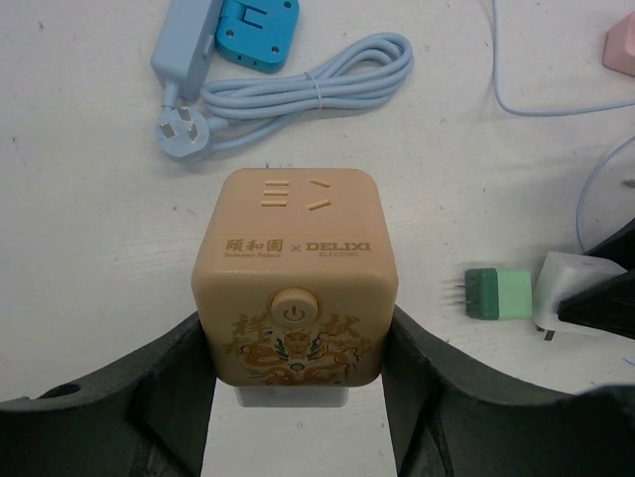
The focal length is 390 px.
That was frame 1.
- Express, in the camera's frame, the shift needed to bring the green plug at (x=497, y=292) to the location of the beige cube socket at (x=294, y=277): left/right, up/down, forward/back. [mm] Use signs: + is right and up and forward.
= (-143, 30, -200)
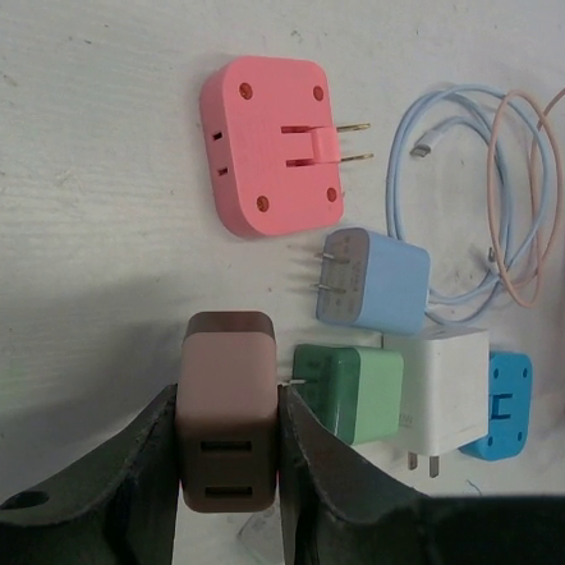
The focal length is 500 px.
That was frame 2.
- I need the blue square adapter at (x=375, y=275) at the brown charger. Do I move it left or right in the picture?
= left
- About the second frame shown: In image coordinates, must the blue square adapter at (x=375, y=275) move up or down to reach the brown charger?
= down
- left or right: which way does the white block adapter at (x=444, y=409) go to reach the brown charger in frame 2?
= left
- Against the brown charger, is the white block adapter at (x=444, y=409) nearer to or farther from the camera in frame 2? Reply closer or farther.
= farther
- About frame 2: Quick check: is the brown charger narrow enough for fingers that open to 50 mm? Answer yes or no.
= Yes.
